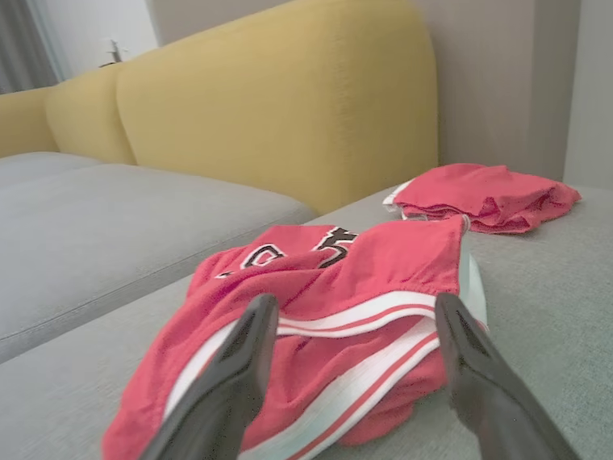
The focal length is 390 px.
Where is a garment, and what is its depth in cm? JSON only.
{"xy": [507, 200], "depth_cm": 39.5}
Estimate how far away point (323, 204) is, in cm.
78.3
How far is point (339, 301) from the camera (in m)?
0.227
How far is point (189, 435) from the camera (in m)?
0.065
